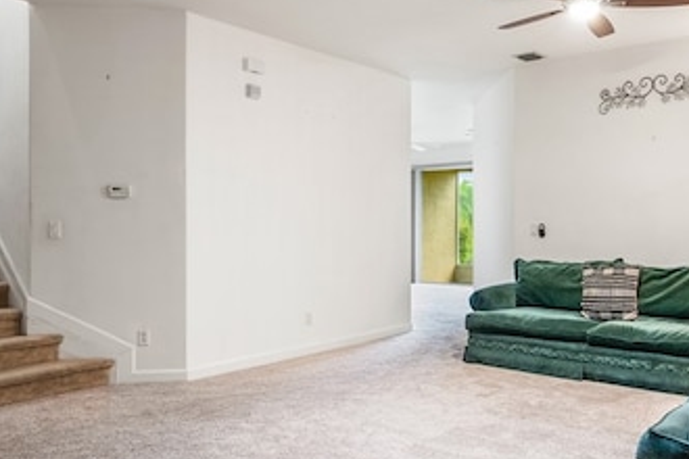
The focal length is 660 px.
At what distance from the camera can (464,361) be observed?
203 inches

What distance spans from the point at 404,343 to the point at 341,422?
2494 mm

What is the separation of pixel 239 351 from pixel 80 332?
1.09m

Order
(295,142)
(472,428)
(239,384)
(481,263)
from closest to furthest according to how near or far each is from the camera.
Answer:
(472,428) → (239,384) → (295,142) → (481,263)

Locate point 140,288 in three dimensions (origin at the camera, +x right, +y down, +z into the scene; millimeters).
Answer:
(-1400, 420, 4917)

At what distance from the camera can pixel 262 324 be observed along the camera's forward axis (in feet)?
17.7

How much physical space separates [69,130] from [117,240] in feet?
2.73

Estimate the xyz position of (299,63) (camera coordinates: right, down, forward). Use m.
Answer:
(-0.35, -1.40, 5.72)

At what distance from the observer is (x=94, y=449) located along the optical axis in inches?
135

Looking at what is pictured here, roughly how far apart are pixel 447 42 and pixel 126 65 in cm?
243

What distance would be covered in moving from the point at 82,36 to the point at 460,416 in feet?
11.9

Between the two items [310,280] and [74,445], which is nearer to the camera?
[74,445]

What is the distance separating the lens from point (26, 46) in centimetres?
505

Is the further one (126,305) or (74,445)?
(126,305)

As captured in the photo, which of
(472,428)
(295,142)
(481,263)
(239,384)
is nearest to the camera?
(472,428)

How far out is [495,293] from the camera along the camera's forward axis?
5.28m

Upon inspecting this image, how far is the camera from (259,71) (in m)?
5.38

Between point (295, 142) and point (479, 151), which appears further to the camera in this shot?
point (479, 151)

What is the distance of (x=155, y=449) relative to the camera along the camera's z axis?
11.1 ft

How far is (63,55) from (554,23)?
3.48 m

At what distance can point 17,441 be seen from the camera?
11.9 feet

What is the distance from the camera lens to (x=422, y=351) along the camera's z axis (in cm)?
569

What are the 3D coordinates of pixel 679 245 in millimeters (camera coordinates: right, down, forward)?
(2702, 127, 5044)
